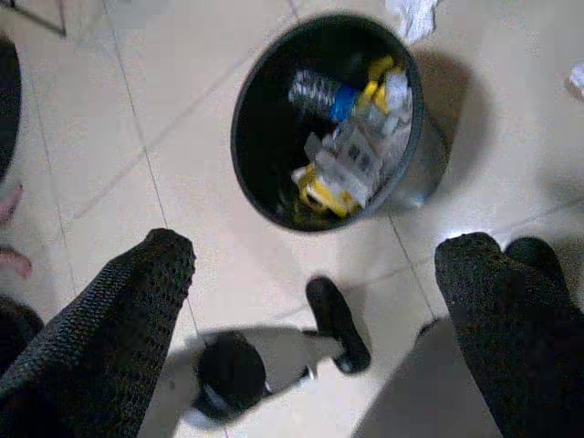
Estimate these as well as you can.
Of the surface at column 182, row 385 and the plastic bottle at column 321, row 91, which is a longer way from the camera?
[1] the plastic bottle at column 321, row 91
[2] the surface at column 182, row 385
1
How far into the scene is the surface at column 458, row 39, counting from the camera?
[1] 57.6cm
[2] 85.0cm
1
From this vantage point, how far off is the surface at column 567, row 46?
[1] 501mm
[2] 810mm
1
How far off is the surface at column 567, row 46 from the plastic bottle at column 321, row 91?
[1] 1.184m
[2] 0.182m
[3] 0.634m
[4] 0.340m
4
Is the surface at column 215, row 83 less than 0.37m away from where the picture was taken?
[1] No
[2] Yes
1
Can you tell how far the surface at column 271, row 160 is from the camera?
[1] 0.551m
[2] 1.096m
1
